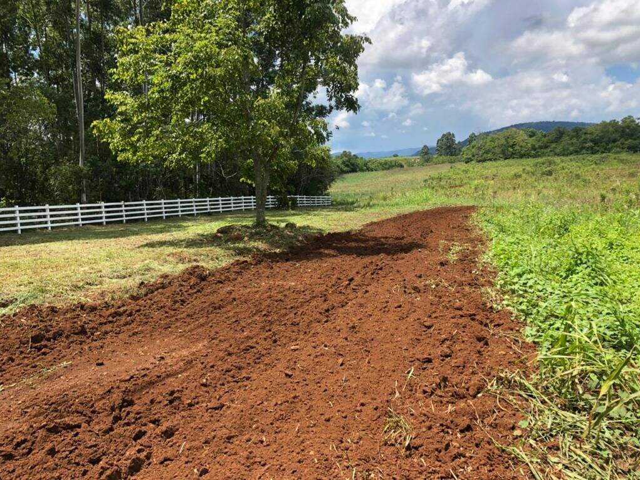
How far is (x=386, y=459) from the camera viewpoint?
105 inches

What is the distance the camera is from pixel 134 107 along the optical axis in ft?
36.5

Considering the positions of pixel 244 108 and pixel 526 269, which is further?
pixel 244 108

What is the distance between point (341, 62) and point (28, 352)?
1080 centimetres

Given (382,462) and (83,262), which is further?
(83,262)

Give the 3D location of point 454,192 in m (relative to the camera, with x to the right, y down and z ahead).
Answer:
(12.39, -4.35, 37.08)

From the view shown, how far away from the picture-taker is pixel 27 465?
2.80 metres

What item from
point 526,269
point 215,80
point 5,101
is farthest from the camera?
point 5,101

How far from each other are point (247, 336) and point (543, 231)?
8028mm

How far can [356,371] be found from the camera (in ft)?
12.3

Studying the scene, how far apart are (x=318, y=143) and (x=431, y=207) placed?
1433 cm

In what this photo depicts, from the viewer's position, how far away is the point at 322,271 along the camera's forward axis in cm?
787

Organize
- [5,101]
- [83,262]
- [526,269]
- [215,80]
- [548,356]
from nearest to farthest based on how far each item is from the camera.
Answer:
[548,356], [526,269], [83,262], [215,80], [5,101]

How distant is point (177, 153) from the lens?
11323 millimetres

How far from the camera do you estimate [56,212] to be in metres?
16.5

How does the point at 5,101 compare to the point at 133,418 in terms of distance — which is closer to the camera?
the point at 133,418

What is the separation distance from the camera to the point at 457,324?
180 inches

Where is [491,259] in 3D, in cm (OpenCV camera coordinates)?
(315, 35, 740)

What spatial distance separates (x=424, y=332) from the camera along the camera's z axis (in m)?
4.45

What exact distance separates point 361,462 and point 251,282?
4.78 meters

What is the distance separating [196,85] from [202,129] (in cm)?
130

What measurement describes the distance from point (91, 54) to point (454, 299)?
99.6 feet

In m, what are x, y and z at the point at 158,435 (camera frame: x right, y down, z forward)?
(-1.24, 1.50, 3.09)
